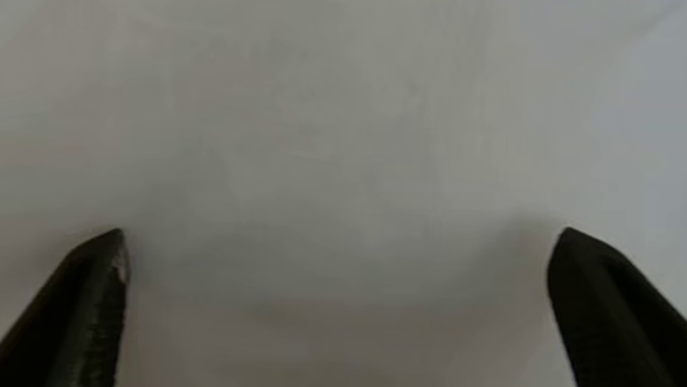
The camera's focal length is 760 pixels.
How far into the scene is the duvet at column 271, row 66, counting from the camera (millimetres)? approximately 137 millimetres
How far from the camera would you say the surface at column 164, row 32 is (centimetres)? approximately 13.8 centimetres
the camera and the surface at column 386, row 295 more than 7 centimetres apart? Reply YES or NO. YES
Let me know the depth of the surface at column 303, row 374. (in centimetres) approximately 14.1 centimetres
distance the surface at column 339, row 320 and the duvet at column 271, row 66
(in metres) approximately 0.048 metres
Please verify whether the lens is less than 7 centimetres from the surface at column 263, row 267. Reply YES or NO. NO
